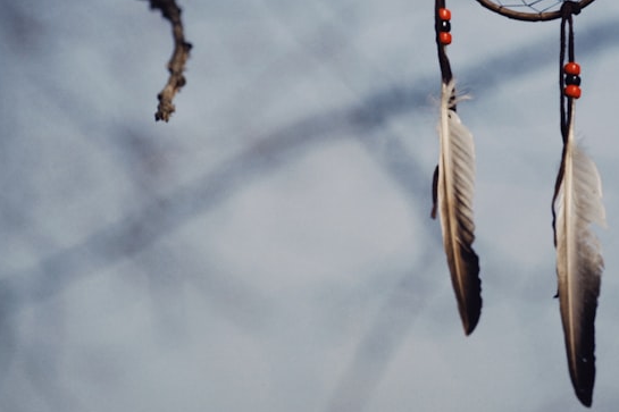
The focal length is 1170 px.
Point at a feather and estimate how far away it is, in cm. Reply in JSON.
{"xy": [578, 260], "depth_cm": 53.9}
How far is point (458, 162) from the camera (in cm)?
55.6
